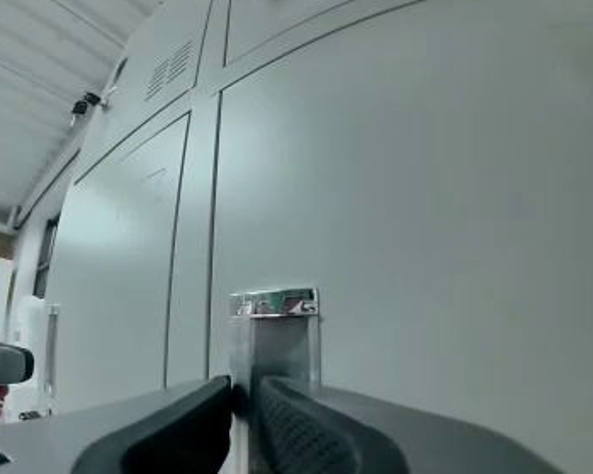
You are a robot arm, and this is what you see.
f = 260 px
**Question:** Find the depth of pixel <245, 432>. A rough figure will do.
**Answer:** It's 4 in away.

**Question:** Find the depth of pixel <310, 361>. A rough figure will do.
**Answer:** It's 4 in away.

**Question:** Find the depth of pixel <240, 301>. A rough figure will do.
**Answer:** It's 4 in away.

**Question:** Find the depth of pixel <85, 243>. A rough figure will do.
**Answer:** It's 8 in away.

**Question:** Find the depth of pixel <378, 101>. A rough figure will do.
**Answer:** It's 4 in away.

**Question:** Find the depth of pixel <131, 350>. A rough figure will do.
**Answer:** It's 5 in away.

